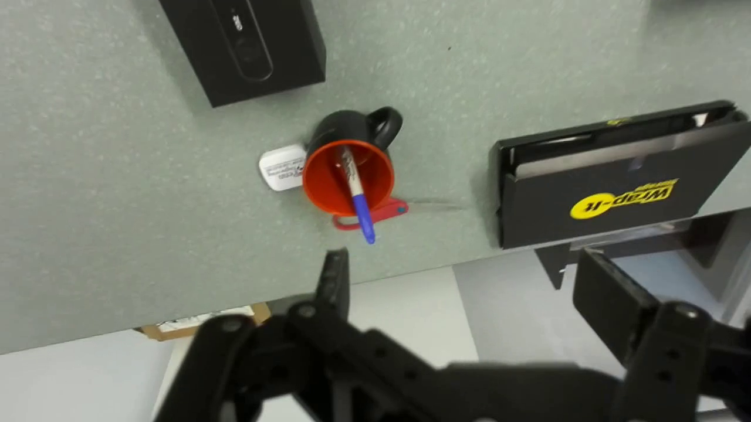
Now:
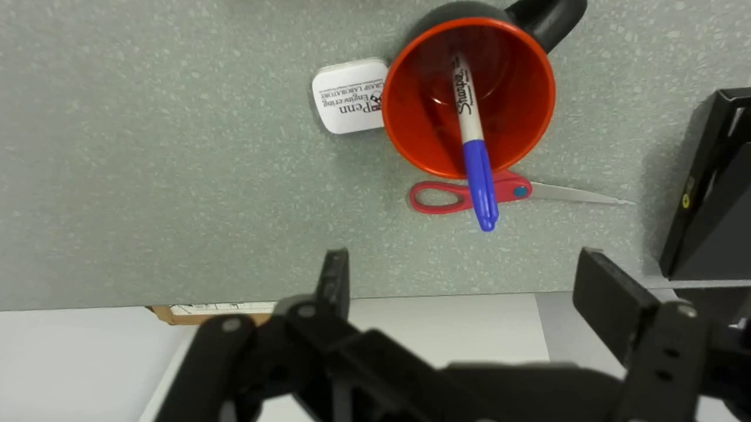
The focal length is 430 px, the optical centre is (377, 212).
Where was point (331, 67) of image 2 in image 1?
[270, 153]
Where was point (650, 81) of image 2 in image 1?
[460, 139]
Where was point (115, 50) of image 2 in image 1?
[122, 156]
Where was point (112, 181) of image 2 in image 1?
[122, 239]
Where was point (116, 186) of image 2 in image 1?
[125, 241]
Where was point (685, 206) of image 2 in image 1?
[499, 206]
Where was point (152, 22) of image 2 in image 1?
[148, 138]
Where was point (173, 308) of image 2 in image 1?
[161, 326]
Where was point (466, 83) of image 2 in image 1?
[349, 162]
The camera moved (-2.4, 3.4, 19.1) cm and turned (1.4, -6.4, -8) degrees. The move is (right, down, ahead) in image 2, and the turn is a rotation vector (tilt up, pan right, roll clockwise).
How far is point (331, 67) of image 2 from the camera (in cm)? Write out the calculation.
Same point in image 1: (270, 153)
Lens distortion: small
Without the rotation = (270, 153) rotated by (-1.4, 6.4, 8) degrees = (328, 154)
Shift in y = 154 - 67 = 87 px
Pixels from centre = 154 - 212 = -58 px
Depth = (focal length * move down - pixels from centre * move ahead) / shift = (430 * 3.4 - (-58) * 19.1) / 87 = (1462 - (-1107.8)) / 87 = 2569.8 / 87 = 29.5 cm
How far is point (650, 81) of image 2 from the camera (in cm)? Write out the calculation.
Same point in image 1: (460, 139)
Lens distortion: small
Without the rotation = (460, 139) rotated by (-1.4, 6.4, 8) degrees = (520, 164)
Shift in x = 520 - 650 = -130 px
Pixels from centre = 520 - 377 = 143 px
Depth = (focal length * move right - pixels from centre * move ahead) / shift = (430 * (-2.4) - 143 * 19.1) / (-130) = (-1032 - 2731.3) / (-130) = -3763.3 / (-130) = 28.9 cm
